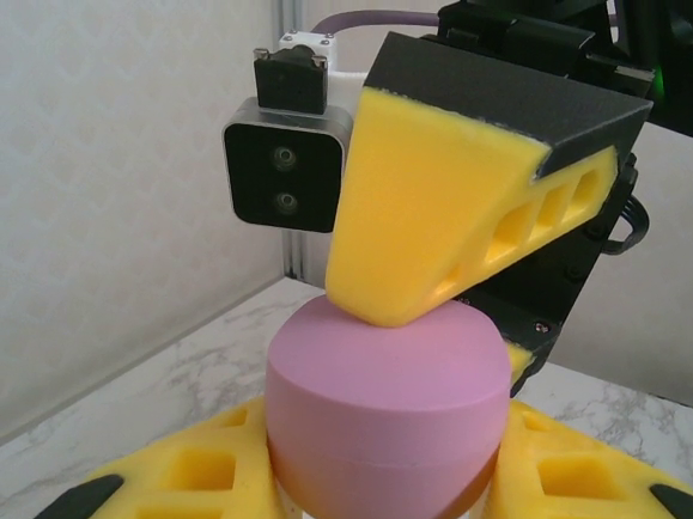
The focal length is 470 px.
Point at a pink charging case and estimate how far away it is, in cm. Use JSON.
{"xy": [387, 419], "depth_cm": 5.8}
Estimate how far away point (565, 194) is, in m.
0.086
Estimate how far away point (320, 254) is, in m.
0.901
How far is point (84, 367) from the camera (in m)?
0.591
